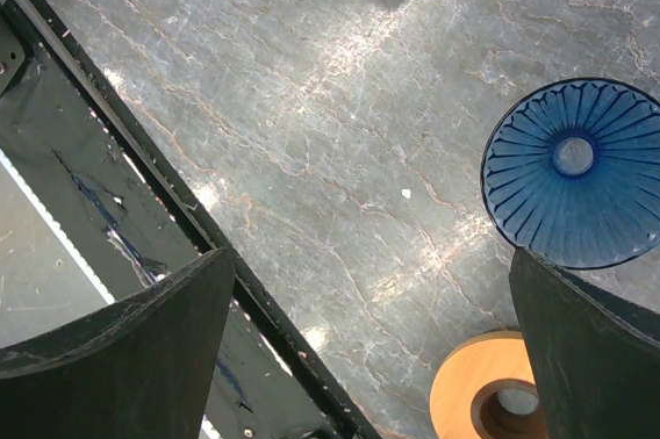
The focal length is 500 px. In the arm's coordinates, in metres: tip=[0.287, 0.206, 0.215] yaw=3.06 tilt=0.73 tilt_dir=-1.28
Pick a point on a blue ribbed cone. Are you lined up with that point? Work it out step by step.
Blue ribbed cone: pixel (586, 173)
Going straight down, the gripper lands at: (466, 166)
Gap right in the image ≈ 0.075 m
Gap up in the image ≈ -0.001 m
Image right, in the arm's axes = (cos(yaw), sin(yaw)) = (cos(3.06), sin(3.06)) = (-0.997, 0.082)
Image up, in the arm's axes = (-sin(yaw), cos(yaw)) = (-0.082, -0.997)
Move = gap right × image right + gap up × image up = 0.075 × (-0.997, 0.082) + (-0.001) × (-0.082, -0.997) = (-0.075, 0.007) m
Target = tip + move = (0.287, 0.206) + (-0.075, 0.007) = (0.212, 0.213) m
Distance to move = √((-0.075)² + 0.007²) = 0.075 m
Lined up (within 0.02 m)? 0.075 ≥ 0.02, so no
